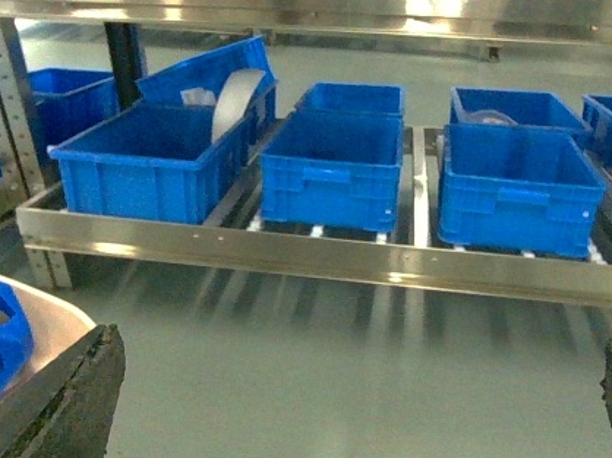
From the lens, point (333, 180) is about 1.3 m away.
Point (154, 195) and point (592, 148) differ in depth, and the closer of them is point (154, 195).
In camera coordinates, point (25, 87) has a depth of 1.3 m.
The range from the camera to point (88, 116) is 1.9 m.
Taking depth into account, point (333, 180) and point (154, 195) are 0.4 m apart.
